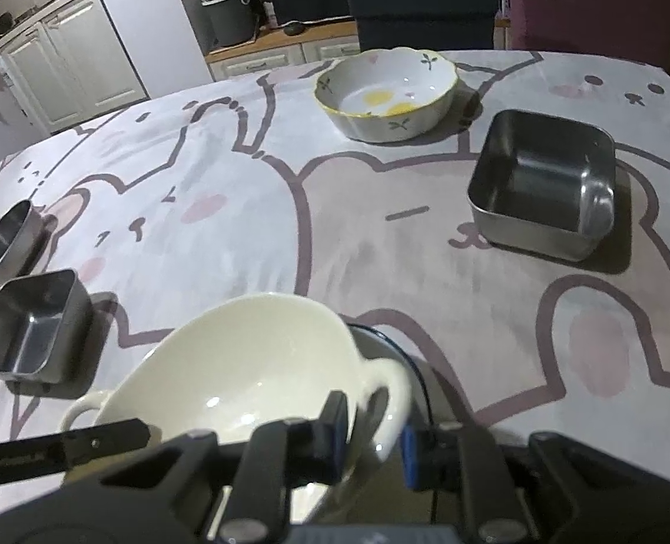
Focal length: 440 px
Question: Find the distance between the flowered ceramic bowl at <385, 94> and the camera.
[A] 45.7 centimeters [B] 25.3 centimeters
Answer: [A] 45.7 centimeters

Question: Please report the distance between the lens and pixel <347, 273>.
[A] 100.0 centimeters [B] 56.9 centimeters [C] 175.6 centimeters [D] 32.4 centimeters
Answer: [D] 32.4 centimeters

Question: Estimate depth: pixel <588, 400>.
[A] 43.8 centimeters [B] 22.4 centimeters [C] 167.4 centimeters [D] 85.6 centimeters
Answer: [B] 22.4 centimeters

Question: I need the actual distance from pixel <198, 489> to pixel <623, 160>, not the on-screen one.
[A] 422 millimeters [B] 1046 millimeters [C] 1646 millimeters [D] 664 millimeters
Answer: [A] 422 millimeters

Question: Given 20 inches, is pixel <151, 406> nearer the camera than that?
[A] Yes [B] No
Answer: [A] Yes

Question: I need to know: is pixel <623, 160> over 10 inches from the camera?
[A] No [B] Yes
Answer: [B] Yes

